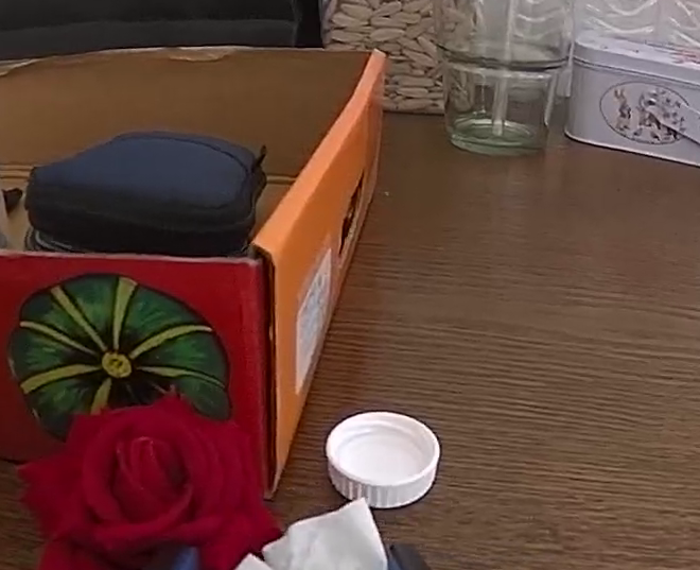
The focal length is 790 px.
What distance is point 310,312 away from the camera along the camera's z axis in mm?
228

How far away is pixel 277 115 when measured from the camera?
386mm

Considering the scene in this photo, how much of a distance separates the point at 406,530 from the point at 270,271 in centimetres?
7.6

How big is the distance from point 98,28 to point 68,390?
40.9cm

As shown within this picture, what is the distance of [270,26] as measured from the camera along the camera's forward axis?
1.649ft

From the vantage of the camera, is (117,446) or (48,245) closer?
(117,446)

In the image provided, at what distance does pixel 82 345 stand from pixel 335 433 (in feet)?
0.24

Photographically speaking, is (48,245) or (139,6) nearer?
(48,245)

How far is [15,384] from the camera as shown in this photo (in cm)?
19.5

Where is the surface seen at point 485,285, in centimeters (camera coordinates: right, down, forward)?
(5.4, 0.0, 31.5)

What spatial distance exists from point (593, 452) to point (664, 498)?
27 mm

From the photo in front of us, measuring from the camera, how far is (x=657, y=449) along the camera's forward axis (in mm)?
225

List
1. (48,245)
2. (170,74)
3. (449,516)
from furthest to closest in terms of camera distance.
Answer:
(170,74), (48,245), (449,516)

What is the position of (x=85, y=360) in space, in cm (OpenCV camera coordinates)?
(-6.5, 1.8, 18.6)

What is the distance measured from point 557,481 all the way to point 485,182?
0.23m

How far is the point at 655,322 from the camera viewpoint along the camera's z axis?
0.957 ft

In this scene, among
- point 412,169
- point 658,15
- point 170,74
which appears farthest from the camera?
point 658,15

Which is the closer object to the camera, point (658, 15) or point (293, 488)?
point (293, 488)

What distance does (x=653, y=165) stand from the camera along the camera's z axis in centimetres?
45.9

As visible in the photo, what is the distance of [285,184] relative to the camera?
1.302ft

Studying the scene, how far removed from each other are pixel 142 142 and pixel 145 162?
0.02 metres

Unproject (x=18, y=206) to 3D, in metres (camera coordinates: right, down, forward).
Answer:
(-0.166, -0.043, 0.374)

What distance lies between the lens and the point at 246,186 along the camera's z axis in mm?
260
